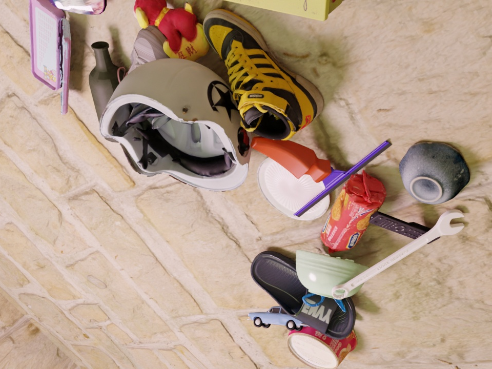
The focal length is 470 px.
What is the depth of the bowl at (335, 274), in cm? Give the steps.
Edges: (295, 254), (368, 268)
Physical size across the view ≈ 14.5 cm
Size in the image = sqrt((368 - 295)^2 + (268 - 254)^2) = 74 px
Distance = focal length * physical size / size in the image = 470 * 14.5 / 74 = 92.1 cm
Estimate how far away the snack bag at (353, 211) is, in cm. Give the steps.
Edges: (377, 178), (329, 253)
Physical size across the view ≈ 15.8 cm
Size in the image = sqrt((377 - 329)^2 + (253 - 178)^2) = 89 px
Distance = focal length * physical size / size in the image = 470 * 15.8 / 89 = 83.4 cm
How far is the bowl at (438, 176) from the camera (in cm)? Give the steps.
Edges: (399, 171), (469, 171)
Physical size across the view ≈ 11.0 cm
Size in the image = 469 - 399 = 70 px
Distance = focal length * physical size / size in the image = 470 * 11.0 / 70 = 73.9 cm
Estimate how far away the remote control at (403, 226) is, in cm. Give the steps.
Edges: (372, 215), (423, 233)
Physical size across the view ≈ 9.4 cm
Size in the image = sqrt((423 - 372)^2 + (233 - 215)^2) = 54 px
Distance = focal length * physical size / size in the image = 470 * 9.4 / 54 = 81.8 cm
